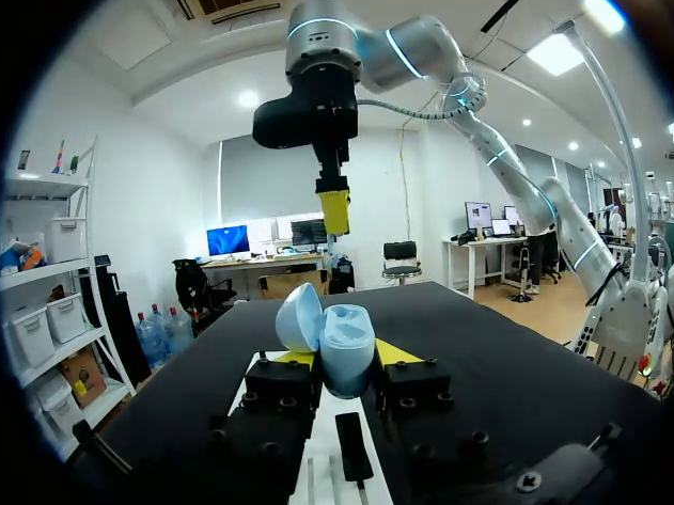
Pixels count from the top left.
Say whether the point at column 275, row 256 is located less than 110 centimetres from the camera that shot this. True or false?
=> false
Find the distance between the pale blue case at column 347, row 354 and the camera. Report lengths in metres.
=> The camera is 0.091 metres from the pale blue case at column 347, row 354.
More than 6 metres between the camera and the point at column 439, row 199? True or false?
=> false
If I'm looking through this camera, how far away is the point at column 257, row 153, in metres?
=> 2.767 metres.
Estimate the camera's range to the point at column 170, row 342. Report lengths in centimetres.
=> I'd say 138.7 centimetres.
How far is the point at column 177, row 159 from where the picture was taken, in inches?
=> Somewhere near 85.3 inches.
